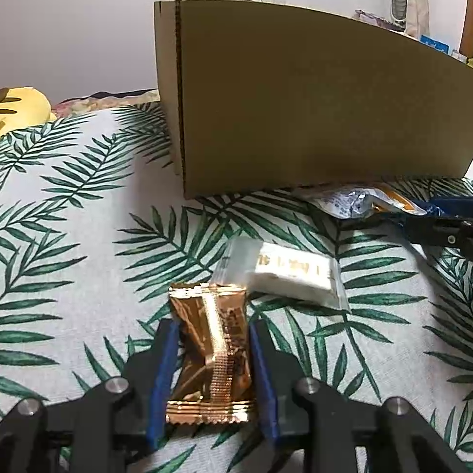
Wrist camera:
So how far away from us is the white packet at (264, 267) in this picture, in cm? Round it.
Approximately 14 centimetres.
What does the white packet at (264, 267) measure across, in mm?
Approximately 25 millimetres.
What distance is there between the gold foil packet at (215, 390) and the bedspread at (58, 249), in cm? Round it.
Approximately 12 centimetres.
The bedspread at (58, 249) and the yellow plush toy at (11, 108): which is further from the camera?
The yellow plush toy.
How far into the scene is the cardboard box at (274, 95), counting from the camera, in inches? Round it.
Approximately 6 inches.
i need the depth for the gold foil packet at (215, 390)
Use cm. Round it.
Approximately 10 centimetres.
